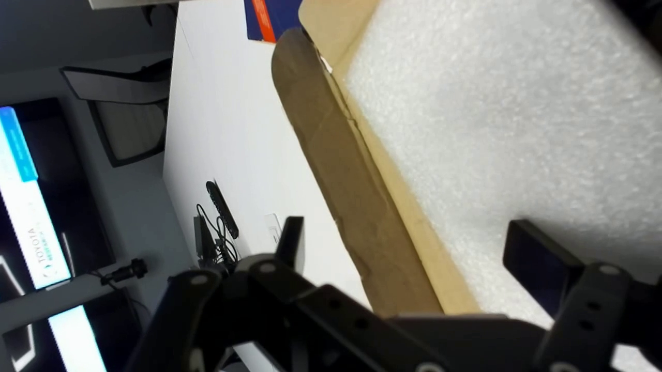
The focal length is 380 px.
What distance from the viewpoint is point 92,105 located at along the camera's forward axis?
2184 mm

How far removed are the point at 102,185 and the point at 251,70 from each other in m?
2.764

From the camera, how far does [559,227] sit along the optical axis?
145 mm

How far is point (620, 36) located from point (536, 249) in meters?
0.072

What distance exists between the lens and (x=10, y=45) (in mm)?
2410

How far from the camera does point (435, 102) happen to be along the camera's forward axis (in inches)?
7.01

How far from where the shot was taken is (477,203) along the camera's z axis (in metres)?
0.176

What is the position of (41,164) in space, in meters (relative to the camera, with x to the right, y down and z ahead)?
(-2.034, -0.160, 2.645)

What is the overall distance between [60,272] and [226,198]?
2.324 m

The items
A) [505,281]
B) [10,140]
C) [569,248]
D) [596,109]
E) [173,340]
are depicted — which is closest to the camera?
[173,340]

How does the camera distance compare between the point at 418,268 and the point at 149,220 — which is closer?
the point at 418,268

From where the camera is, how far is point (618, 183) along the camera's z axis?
0.400 feet

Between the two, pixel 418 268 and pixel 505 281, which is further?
pixel 418 268

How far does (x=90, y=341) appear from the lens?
2.603m

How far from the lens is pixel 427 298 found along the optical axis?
0.220 m

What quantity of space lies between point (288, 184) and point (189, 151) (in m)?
0.887

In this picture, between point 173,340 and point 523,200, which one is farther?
point 523,200

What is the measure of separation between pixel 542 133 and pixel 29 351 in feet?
10.790

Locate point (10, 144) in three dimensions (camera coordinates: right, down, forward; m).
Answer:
(-2.206, -0.295, 2.590)

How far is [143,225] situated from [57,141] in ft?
2.712

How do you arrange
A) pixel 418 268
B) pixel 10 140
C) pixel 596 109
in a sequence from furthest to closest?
1. pixel 10 140
2. pixel 418 268
3. pixel 596 109

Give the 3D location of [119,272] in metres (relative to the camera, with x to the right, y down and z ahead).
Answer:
(-1.540, 0.608, 2.726)

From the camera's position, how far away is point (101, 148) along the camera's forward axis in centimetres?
280.4
